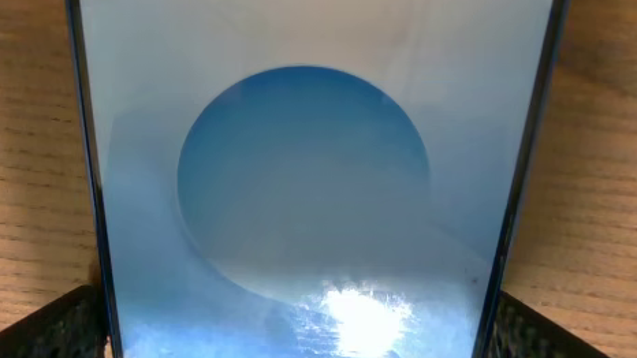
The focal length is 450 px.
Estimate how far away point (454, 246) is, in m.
0.083
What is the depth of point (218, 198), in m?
0.080
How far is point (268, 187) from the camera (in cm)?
7.9
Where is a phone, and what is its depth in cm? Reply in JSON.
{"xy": [315, 44], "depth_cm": 7.1}
